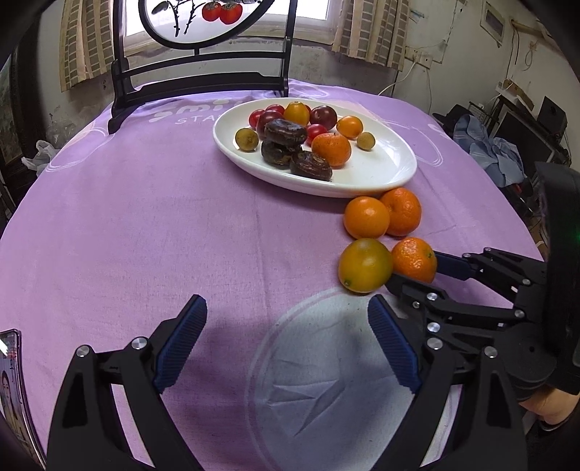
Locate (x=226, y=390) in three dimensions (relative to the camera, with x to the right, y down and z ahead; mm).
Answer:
(-36, 90, 106)

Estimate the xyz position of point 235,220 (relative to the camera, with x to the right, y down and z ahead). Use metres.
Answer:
(-0.043, -0.015, 0.184)

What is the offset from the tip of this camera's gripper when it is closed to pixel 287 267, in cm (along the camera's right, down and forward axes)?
(0.1, -1.4, 3.2)

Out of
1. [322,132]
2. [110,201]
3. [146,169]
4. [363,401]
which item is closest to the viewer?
[363,401]

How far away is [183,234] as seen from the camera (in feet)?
0.56

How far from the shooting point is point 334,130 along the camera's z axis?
30.6 cm

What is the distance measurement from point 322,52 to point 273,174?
1.00m

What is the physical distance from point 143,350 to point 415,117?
62.2 centimetres

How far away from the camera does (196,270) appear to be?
0.15m

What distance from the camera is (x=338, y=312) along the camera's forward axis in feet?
0.47

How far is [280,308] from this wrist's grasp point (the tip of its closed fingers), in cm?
1.7

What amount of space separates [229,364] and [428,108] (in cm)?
146.9

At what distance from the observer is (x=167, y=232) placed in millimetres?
169

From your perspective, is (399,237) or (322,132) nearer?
(399,237)

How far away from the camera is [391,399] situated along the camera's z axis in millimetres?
106

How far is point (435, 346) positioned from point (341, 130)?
0.30m

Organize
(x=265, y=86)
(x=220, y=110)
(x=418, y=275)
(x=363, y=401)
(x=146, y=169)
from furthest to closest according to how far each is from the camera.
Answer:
1. (x=265, y=86)
2. (x=220, y=110)
3. (x=146, y=169)
4. (x=418, y=275)
5. (x=363, y=401)

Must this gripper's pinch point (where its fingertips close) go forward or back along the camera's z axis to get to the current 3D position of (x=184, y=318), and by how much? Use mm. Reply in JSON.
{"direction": "back", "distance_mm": 41}

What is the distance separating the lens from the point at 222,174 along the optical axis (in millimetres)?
222

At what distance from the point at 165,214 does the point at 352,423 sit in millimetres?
219

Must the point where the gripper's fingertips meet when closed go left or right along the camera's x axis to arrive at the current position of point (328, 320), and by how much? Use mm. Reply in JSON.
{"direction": "right", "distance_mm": 28}

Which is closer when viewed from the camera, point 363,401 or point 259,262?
point 363,401

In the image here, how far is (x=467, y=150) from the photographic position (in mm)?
728

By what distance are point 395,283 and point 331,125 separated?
242mm

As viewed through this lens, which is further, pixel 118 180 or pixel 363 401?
pixel 118 180

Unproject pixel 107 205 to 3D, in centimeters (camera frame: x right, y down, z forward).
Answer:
(-18.9, -3.4, 17.8)

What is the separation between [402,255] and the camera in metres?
0.15
